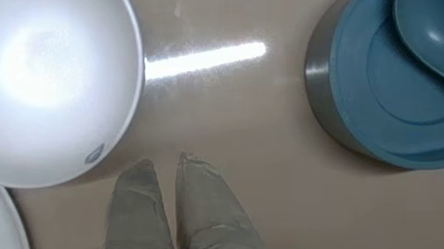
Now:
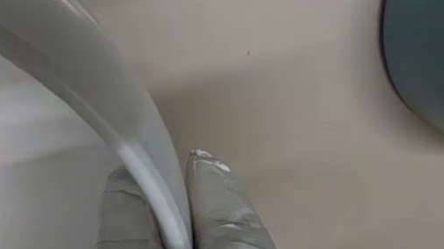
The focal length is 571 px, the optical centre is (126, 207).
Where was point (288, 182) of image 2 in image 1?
[246, 182]
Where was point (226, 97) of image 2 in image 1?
[203, 114]
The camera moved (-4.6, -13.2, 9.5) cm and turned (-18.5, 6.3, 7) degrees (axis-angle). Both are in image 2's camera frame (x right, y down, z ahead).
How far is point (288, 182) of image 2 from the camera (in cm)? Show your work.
In image 1: (246, 182)
Lens distortion: small
Corrected for the turn = (246, 182) rotated by (18.5, -6.3, -7) degrees = (172, -22)
Parallax in y = -22 − 182 = -204 px
Pixels from centre = -22 − 207 = -229 px
Depth = (focal length × move down − pixels from centre × move ahead) / parallax = (571 × (-13.2) − (-229) × 9.5) / (-204) = (-7537.2 − (-2175.5)) / (-204) = -5361.7 / (-204) = 26.3 cm
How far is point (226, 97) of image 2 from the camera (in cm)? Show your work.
In image 1: (203, 114)
Lens distortion: small
Corrected for the turn = (203, 114) rotated by (18.5, -6.3, -7) degrees = (119, -98)
Parallax in y = -98 − 97 = -195 px
Pixels from centre = -98 − 207 = -305 px
Depth = (focal length × move down − pixels from centre × move ahead) / parallax = (571 × (-13.2) − (-305) × 9.5) / (-195) = (-7537.2 − (-2897.5)) / (-195) = -4639.7 / (-195) = 23.8 cm
